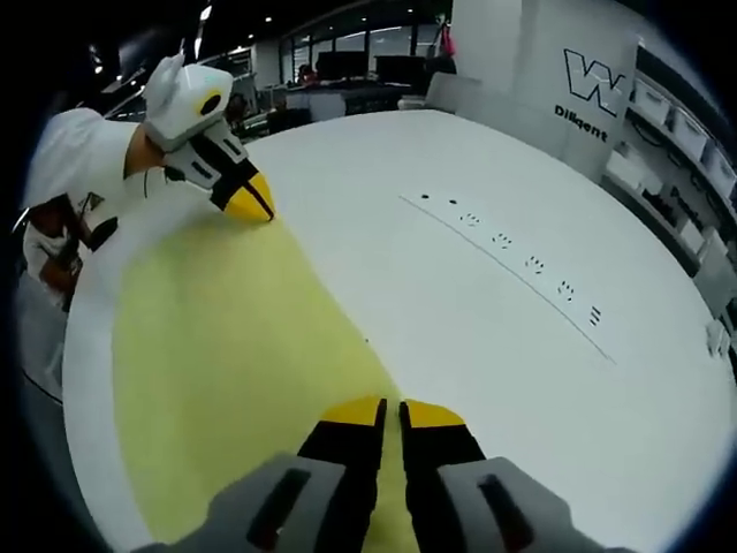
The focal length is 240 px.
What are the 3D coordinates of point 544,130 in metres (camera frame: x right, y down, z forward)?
(0.543, -0.531, 0.548)

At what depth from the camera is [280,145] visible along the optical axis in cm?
40.4

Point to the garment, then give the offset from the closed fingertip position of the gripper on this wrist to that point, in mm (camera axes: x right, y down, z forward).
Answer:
[242,357], offset (-102, -10, 7)

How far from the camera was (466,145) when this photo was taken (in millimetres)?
427

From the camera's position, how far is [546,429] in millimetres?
111

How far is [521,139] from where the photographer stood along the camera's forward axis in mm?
622

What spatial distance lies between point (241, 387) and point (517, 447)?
17.3cm

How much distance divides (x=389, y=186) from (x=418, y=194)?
0.038 meters

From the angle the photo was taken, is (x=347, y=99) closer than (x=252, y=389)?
No

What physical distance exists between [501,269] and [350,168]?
0.243 meters

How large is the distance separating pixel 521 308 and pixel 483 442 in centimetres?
10.9

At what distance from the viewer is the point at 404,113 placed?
635mm

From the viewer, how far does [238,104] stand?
270.5cm

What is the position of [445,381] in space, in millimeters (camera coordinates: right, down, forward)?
(38, 56, 136)

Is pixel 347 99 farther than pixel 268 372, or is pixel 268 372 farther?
pixel 347 99

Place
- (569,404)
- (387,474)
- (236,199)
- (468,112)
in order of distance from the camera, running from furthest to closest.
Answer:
(468,112) > (236,199) > (569,404) > (387,474)

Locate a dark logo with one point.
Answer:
[593,85]

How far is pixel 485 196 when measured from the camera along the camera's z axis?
0.917ft

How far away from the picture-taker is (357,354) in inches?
5.64
